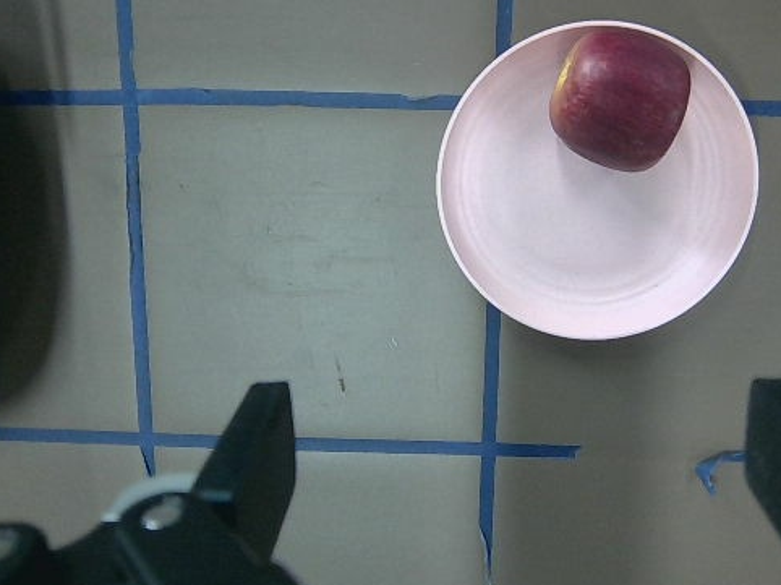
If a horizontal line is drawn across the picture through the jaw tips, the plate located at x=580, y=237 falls above it.
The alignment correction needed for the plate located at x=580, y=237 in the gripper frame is 5.7 cm right and 4.3 cm down.
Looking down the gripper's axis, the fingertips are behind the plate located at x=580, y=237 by 33.3 cm.
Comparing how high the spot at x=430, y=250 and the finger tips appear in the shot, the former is higher.
